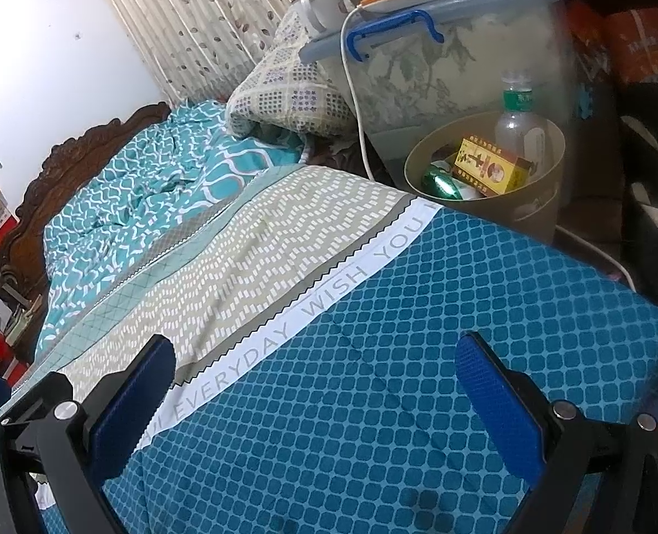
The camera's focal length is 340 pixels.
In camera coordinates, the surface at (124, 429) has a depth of 0.069 m.
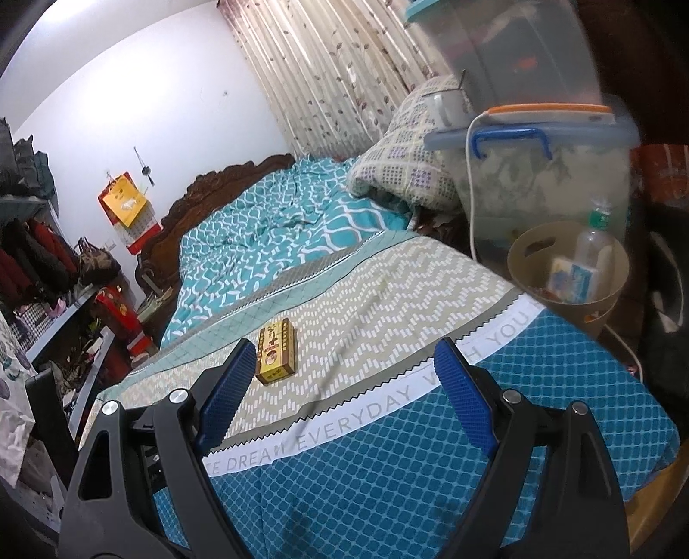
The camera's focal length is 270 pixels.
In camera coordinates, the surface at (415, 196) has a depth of 0.612 m.
